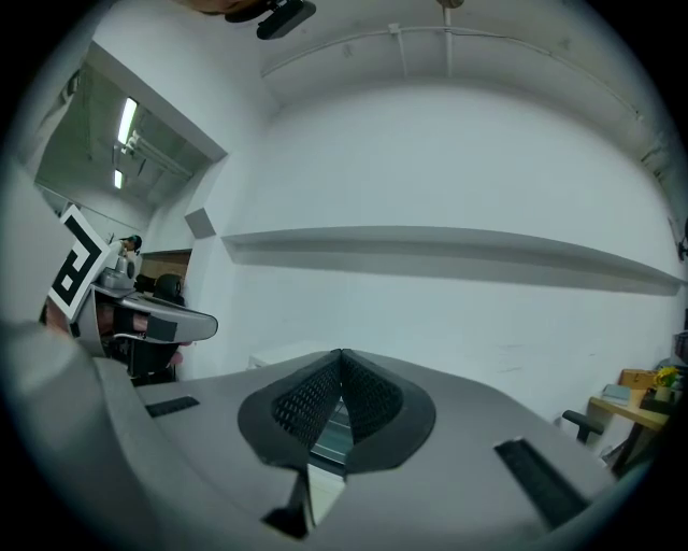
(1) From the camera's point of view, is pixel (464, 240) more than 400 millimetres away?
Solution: yes
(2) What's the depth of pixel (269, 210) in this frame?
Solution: roughly 812 millimetres
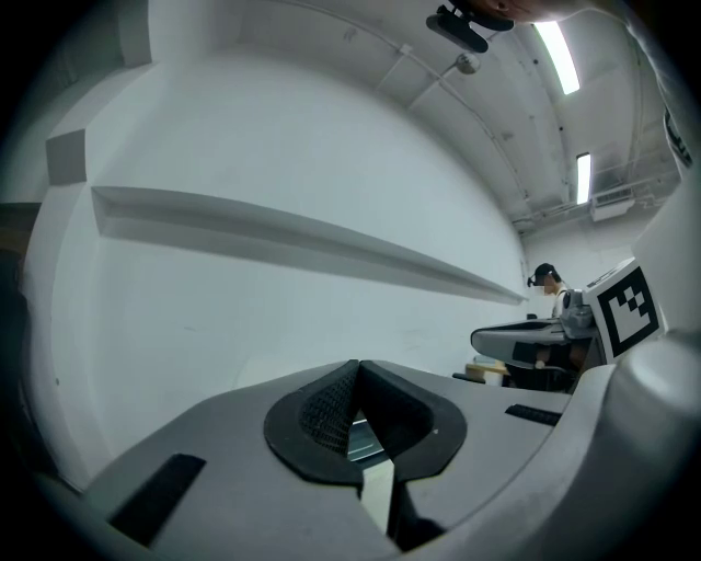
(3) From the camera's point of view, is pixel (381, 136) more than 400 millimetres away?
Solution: yes
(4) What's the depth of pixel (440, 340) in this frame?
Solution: roughly 1048 millimetres
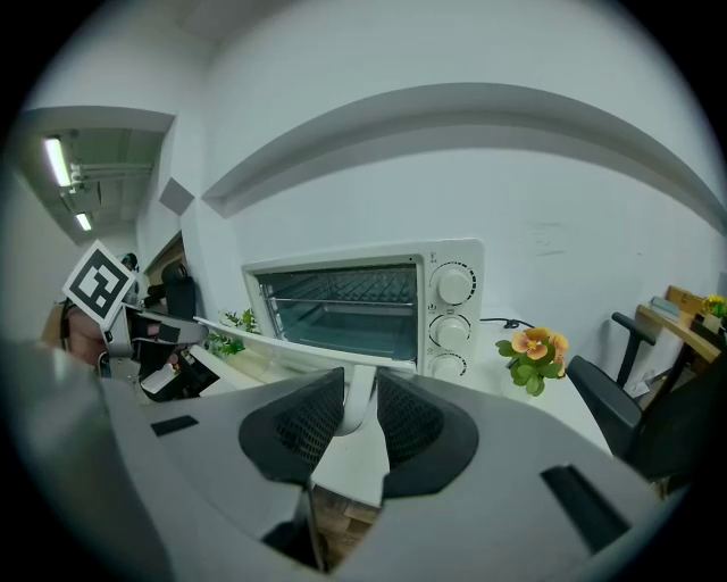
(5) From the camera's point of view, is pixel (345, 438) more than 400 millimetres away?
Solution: no
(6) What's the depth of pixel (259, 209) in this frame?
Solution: roughly 778 millimetres
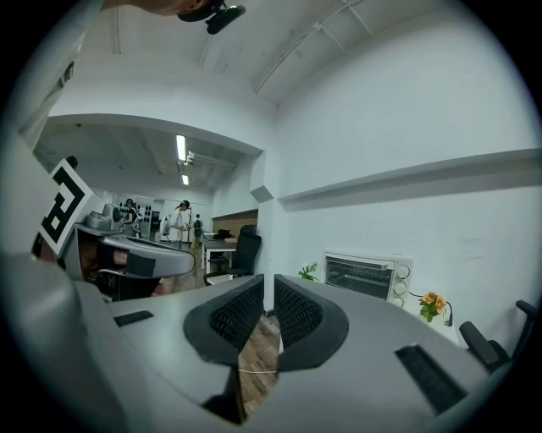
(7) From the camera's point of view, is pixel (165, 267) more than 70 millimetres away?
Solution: yes
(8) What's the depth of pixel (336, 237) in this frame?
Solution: roughly 1001 millimetres
